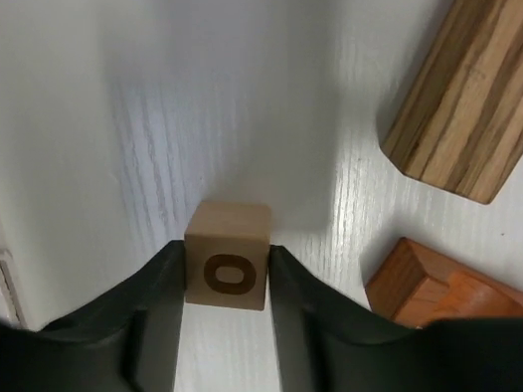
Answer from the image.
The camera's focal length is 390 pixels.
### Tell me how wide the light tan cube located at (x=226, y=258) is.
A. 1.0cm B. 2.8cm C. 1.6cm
B.

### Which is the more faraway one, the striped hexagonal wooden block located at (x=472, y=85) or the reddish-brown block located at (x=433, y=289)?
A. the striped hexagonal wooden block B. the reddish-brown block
B.

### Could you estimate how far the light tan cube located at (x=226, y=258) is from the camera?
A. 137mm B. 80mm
A.

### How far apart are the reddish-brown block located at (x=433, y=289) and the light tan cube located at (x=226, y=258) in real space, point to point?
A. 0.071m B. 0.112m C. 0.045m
A.

